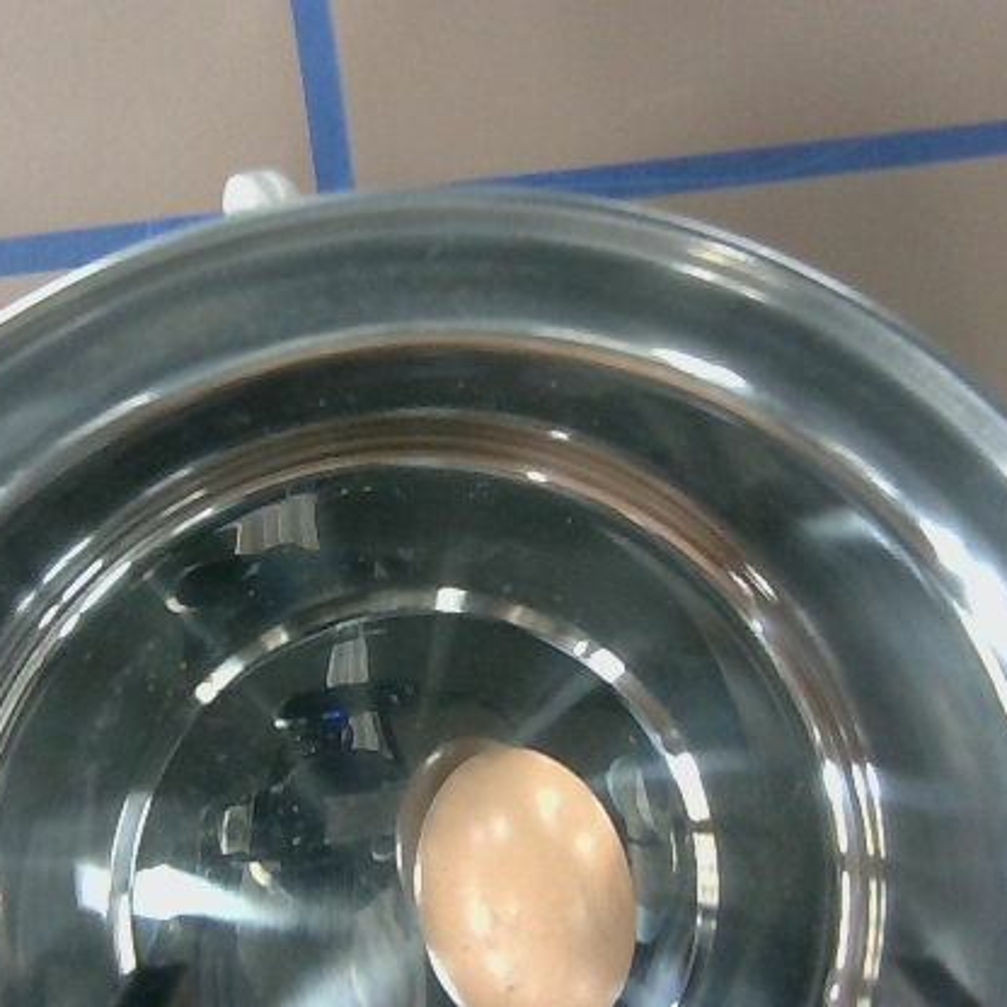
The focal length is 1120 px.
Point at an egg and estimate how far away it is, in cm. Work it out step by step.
Pixel: (524, 894)
Endpoints: (415, 895), (633, 895)
Size in pixels = 633 - 415 = 218 px
True size ~ 4.6 cm
Distance from the camera = focal length * true size / size in pixels = 1120 * 4.6 / 218 = 23.6 cm
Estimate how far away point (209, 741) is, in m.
0.24
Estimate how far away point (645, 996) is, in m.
0.25
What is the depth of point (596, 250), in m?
0.17
